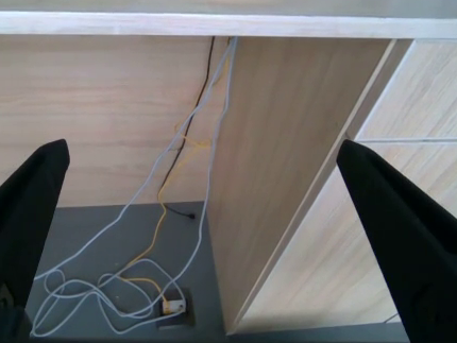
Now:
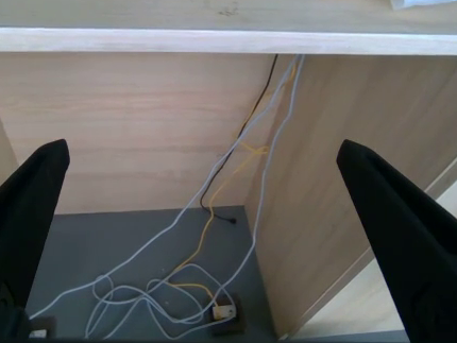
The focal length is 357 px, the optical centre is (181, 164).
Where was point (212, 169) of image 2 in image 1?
[165, 164]
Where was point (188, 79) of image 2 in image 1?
[126, 72]
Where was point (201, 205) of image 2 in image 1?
[158, 200]
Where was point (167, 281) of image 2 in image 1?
[119, 276]
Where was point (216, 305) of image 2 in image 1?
[164, 299]
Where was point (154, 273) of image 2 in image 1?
[108, 267]
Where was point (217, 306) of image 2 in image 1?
[166, 300]
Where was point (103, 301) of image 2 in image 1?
[53, 294]
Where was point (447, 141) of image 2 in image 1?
[328, 129]
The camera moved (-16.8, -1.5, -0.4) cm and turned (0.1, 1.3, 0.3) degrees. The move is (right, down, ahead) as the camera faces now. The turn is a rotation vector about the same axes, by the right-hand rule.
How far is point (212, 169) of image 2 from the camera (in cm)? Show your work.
Same point in image 1: (165, 164)
Lens distortion: small
Corrected for the turn = (165, 164) rotated by (-0.1, -1.3, -0.3) degrees = (157, 165)
Shift in x = 157 − 212 = -55 px
Pixels from centre = 157 − 181 = -24 px
Depth = (focal length × move right − pixels from centre × move ahead) ÷ shift = (357 × (-16.8) − (-24) × (-0.4)) ÷ (-55) = (-5997.6 − 9.6) ÷ (-55) = -6007.2 ÷ (-55) = 109.2 cm
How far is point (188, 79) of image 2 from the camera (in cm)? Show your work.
Same point in image 1: (126, 72)
Lens distortion: small
Corrected for the turn = (126, 72) rotated by (-0.1, -1.3, -0.3) degrees = (117, 73)
Shift in x = 117 − 188 = -71 px
Pixels from centre = 117 − 181 = -64 px
Depth = (focal length × move right − pixels from centre × move ahead) ÷ shift = (357 × (-16.8) − (-64) × (-0.4)) ÷ (-71) = (-5997.6 − 25.6) ÷ (-71) = -6023.2 ÷ (-71) = 84.8 cm
